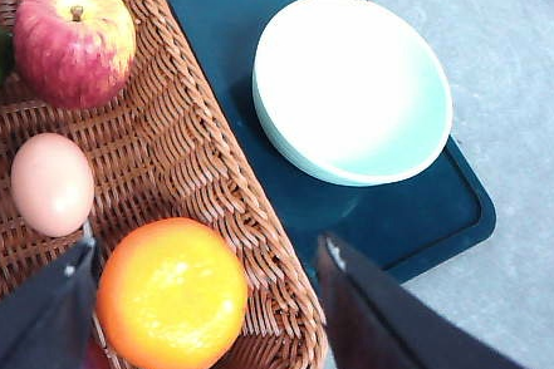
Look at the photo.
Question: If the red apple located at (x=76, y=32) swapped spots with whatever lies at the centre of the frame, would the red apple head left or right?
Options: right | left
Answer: right

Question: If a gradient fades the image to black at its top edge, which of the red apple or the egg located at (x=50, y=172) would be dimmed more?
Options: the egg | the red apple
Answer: the red apple

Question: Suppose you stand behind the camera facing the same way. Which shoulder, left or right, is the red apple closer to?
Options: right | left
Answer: left

